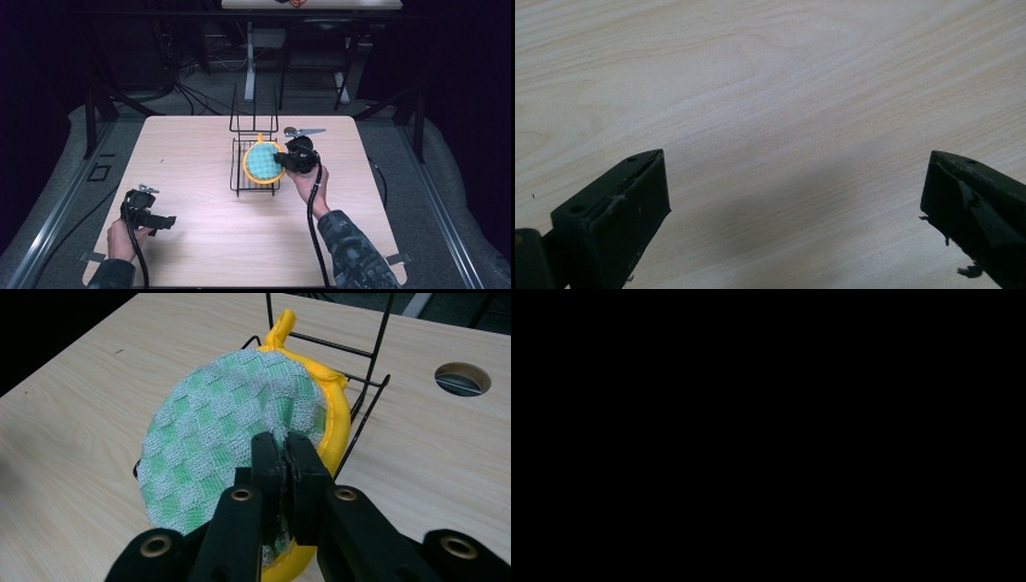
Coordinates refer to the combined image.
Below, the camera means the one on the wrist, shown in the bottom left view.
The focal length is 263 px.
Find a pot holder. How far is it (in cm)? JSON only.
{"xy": [230, 430], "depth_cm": 11.7}
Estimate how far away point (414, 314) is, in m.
1.277
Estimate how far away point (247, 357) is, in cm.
13.3
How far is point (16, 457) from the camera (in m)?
0.326
